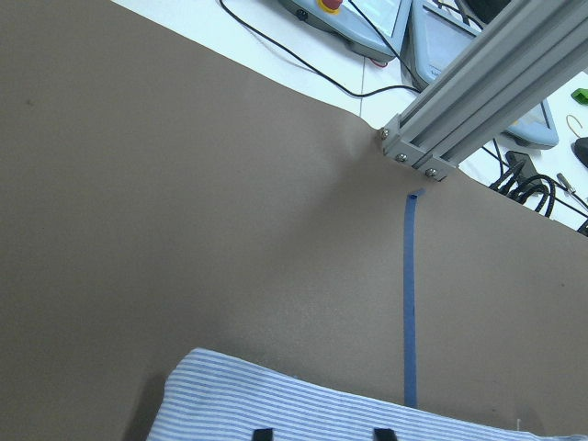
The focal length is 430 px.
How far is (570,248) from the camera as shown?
1.450 feet

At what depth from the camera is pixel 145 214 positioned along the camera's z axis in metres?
0.248

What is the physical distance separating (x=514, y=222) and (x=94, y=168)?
1.222 ft

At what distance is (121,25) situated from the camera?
0.309 m

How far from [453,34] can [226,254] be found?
706mm

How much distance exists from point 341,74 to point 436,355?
41.7cm

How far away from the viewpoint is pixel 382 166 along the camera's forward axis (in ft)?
1.193

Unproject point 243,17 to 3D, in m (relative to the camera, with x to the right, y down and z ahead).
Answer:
(-0.066, -0.262, 0.546)

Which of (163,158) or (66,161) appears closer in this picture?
(66,161)

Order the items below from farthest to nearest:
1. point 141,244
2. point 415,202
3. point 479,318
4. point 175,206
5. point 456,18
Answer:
1. point 456,18
2. point 415,202
3. point 479,318
4. point 175,206
5. point 141,244

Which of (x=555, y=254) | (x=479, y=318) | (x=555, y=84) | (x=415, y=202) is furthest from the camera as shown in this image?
(x=555, y=254)

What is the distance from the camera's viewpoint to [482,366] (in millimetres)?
312

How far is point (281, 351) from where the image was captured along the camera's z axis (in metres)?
0.248

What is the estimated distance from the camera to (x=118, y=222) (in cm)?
23.9

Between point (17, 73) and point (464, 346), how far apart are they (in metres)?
0.346

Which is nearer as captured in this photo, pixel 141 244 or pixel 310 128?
pixel 141 244

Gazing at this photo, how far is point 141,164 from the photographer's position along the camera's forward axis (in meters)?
0.262

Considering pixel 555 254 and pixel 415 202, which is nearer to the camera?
pixel 415 202

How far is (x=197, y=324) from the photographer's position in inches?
9.16

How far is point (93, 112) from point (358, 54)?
464 mm

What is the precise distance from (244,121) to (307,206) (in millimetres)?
79

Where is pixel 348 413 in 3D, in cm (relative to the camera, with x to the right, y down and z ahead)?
(3.1, 10.8, 24.2)

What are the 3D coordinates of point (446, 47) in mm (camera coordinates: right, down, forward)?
(259, -301, 731)
